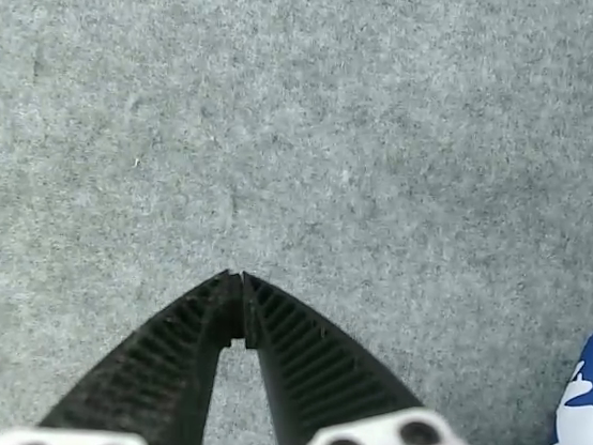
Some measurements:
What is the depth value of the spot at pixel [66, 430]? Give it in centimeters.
The camera is 7.6 centimeters from the spot at pixel [66, 430].
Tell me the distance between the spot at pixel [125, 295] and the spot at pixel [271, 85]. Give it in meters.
roughly 0.126 meters
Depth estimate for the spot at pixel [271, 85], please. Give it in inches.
The camera is 9.2 inches from the spot at pixel [271, 85].
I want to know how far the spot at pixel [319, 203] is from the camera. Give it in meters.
0.239 meters or so.
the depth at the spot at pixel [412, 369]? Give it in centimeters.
It's roughly 24.8 centimeters from the lens.
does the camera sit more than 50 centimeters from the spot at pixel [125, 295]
no
